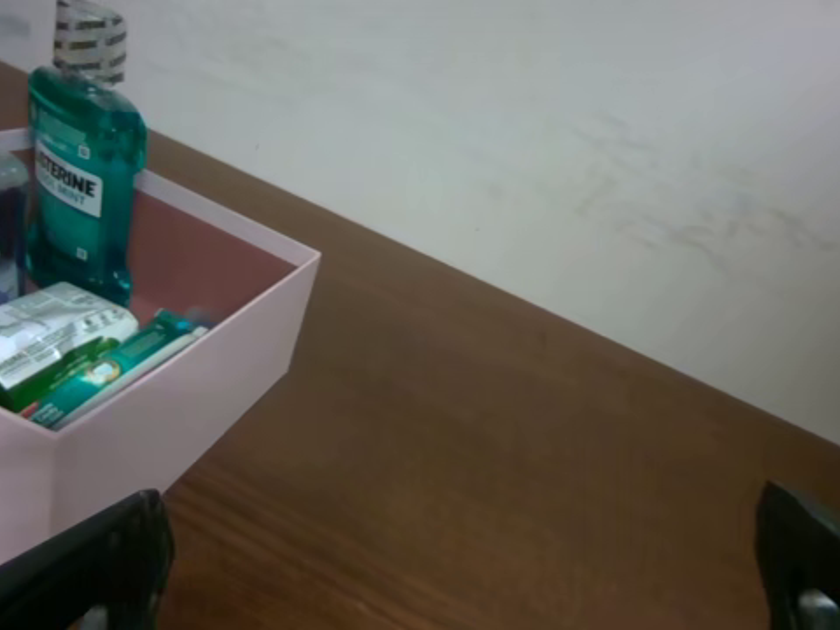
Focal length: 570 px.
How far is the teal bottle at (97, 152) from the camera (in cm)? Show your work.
True size ≈ 6.1 cm
Edge pixels: (36, 151), (144, 153)
Size in pixels = sqrt((144 - 36)^2 + (153 - 151)^2) = 108 px
Depth = focal length * true size / size in pixels = 570 * 6.1 / 108 = 32.2 cm
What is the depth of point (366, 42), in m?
0.567
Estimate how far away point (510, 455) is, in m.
0.395
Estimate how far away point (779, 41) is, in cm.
48.4
